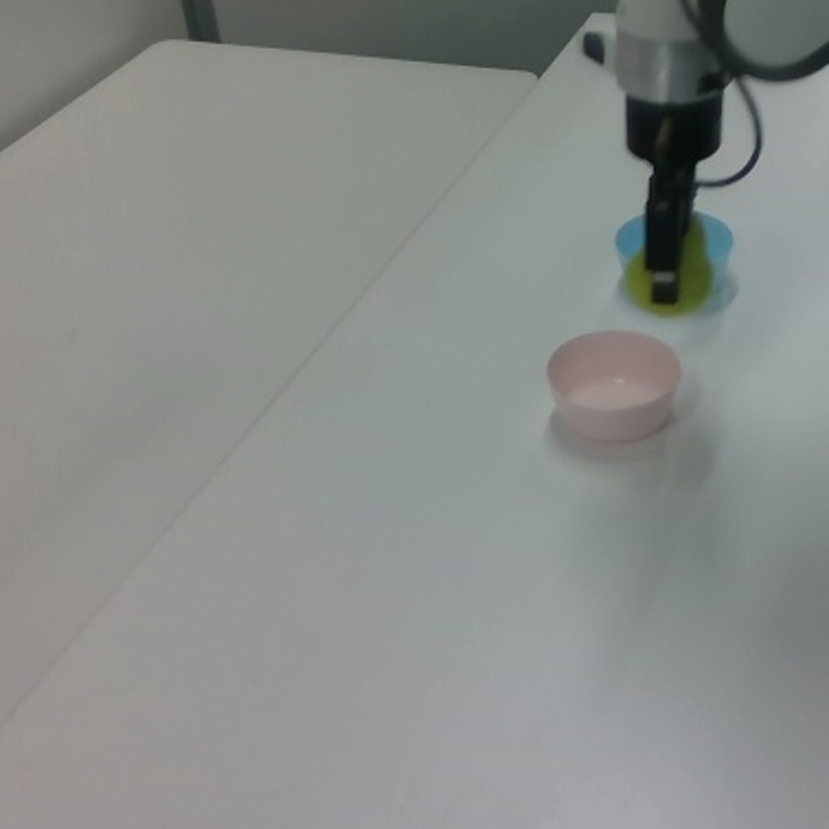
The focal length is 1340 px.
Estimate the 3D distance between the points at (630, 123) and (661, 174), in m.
0.044
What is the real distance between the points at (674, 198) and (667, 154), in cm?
3.5
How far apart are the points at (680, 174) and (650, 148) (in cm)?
3.2
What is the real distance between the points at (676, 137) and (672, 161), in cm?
2.0
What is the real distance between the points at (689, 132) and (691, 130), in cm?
0.2
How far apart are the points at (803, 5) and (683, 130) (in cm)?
18.8
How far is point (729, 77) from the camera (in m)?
0.978
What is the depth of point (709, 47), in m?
0.947
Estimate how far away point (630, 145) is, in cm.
101.9
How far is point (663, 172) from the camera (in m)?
1.009
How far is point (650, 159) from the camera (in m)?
1.008
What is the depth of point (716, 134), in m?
1.006
